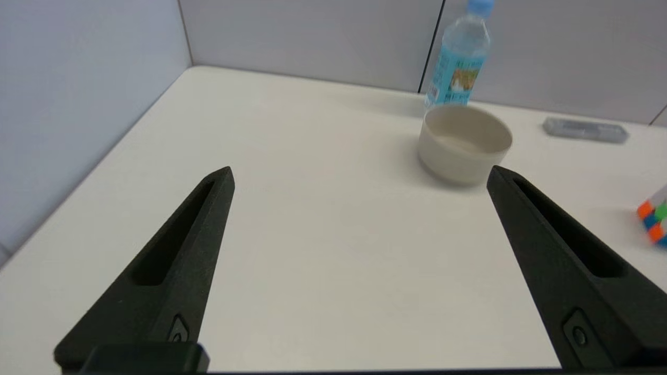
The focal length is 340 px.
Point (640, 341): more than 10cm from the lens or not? No
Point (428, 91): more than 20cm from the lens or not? Yes
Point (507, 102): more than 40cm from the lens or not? Yes
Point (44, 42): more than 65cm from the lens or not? No
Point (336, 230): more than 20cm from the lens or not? Yes
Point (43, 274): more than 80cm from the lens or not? No
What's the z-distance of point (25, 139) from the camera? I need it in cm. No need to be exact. 33cm
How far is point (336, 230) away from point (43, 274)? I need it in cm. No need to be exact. 28cm
